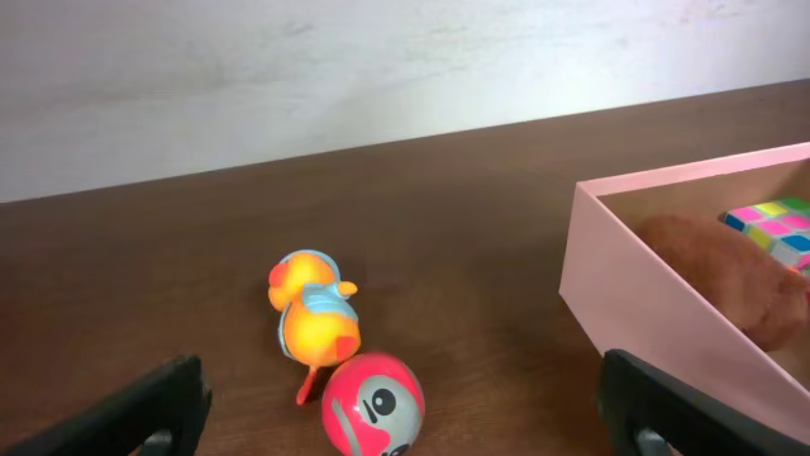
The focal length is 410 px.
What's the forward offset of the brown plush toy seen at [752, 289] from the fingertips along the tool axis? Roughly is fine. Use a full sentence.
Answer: The approach-axis offset between the TCP and the brown plush toy seen at [752, 289] is 115mm.
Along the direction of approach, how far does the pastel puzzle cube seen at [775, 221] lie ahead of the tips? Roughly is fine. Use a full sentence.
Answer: To be level with the pastel puzzle cube seen at [775, 221], the gripper must still advance 190mm.
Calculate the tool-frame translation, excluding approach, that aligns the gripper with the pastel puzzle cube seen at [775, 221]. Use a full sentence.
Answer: To center the pastel puzzle cube seen at [775, 221] on the tool axis, the gripper moves 261mm right and 49mm down.
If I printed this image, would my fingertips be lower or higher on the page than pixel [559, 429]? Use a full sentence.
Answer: The fingertips are higher in the image.
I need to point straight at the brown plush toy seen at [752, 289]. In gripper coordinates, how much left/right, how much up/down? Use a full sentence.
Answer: The sideways and vertical offset from the gripper's axis to the brown plush toy seen at [752, 289] is 191mm right and 56mm down.
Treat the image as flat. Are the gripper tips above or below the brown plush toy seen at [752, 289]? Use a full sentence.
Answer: In the image, the gripper tips are below the brown plush toy seen at [752, 289].
